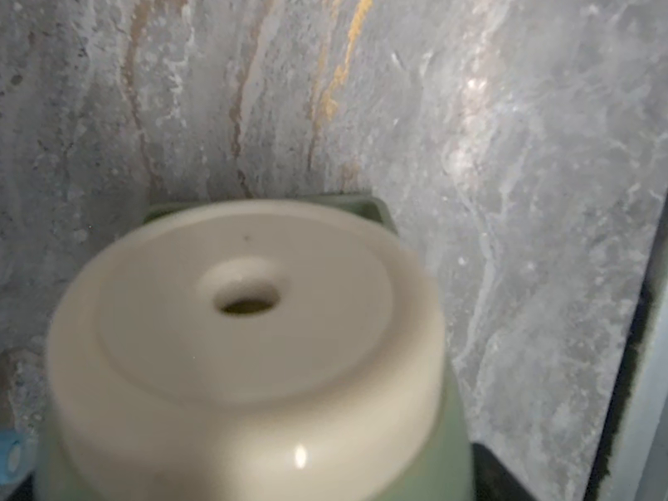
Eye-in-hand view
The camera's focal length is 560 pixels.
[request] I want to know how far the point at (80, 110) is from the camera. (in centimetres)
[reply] Looks like 11.6 cm.
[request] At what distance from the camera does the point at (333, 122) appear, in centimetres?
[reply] Depth: 12.3 cm.
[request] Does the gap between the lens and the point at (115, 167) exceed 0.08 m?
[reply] yes
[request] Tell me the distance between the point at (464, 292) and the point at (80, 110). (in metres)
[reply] Close to 0.102 m.
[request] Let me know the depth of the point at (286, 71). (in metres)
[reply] 0.116 m from the camera.
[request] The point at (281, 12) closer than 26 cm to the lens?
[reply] yes
